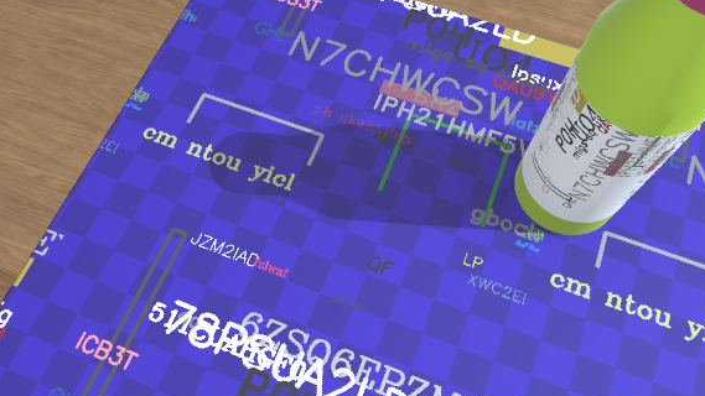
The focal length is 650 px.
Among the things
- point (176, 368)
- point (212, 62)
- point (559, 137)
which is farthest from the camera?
point (212, 62)

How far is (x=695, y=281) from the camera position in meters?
0.289

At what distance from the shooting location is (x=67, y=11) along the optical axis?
1.294m

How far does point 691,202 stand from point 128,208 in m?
0.260

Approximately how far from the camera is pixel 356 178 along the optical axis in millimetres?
308

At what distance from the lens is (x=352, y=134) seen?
0.318 metres

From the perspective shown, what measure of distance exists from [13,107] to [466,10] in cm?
89.1

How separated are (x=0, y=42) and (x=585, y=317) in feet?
4.294

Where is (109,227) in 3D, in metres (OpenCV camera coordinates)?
(-0.111, 0.013, 0.297)

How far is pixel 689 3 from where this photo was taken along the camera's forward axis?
6.92 inches

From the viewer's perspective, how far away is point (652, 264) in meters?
0.292

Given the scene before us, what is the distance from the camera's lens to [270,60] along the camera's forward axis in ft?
1.100

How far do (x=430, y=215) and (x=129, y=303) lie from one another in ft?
0.457

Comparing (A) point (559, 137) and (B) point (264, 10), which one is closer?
(A) point (559, 137)

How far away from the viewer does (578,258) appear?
0.960 feet

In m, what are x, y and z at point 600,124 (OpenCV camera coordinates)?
(0.083, -0.025, 0.221)

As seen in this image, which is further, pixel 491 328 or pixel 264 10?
pixel 264 10

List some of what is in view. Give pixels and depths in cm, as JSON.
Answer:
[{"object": "bottle", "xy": [630, 98], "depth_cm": 20.4}]
